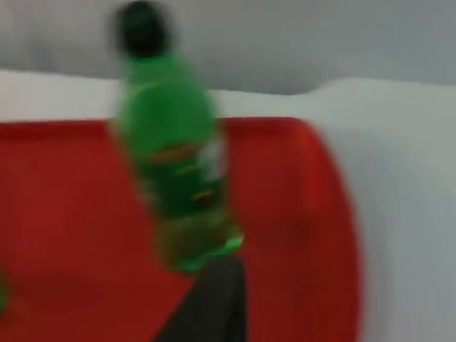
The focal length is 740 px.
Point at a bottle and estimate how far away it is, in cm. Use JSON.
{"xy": [168, 134], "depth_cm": 41.0}
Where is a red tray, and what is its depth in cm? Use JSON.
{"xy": [35, 194], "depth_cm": 59.6}
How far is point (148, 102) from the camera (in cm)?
39.8
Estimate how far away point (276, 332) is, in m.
0.51
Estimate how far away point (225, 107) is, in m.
0.65
